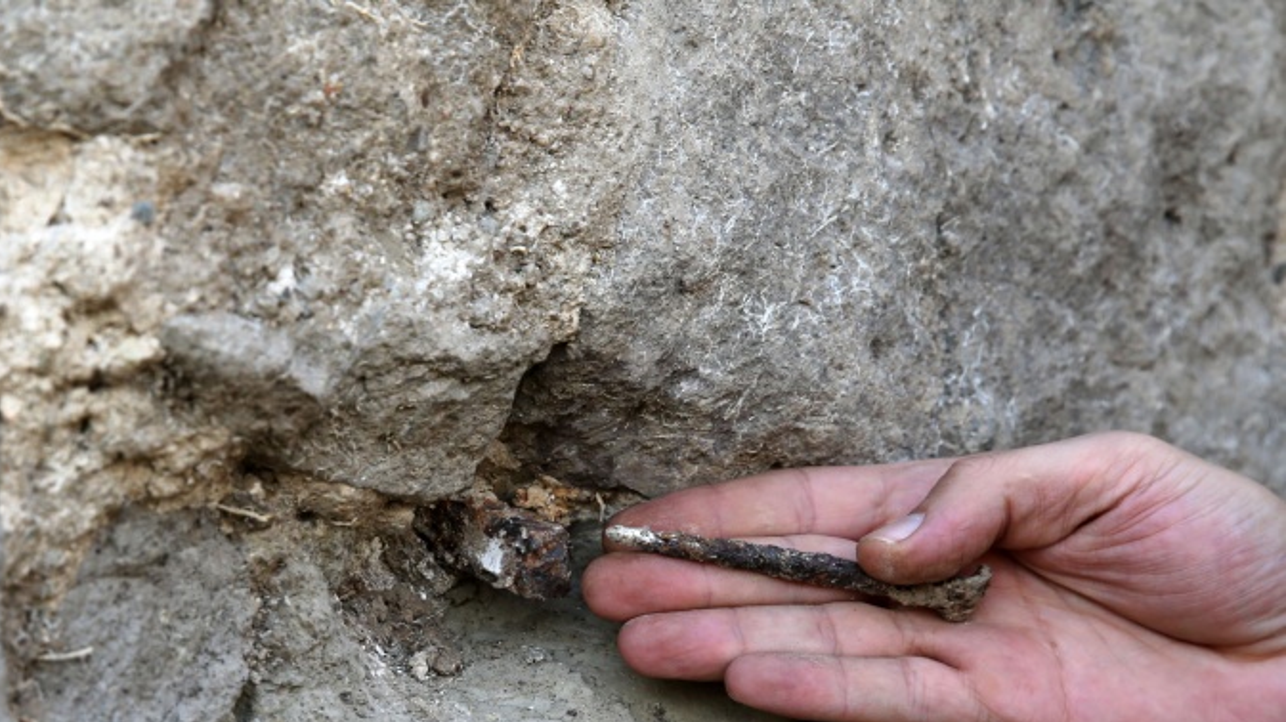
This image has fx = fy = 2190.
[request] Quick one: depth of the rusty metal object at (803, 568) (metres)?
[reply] Depth: 0.575 m.
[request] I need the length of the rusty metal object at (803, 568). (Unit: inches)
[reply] close to 3.9 in
